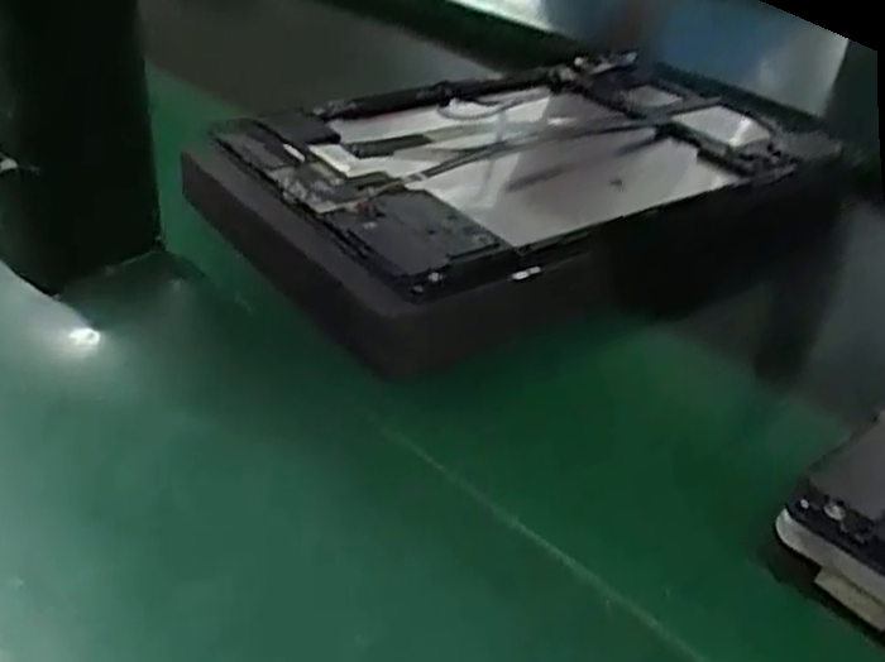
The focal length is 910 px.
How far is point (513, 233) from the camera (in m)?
0.358
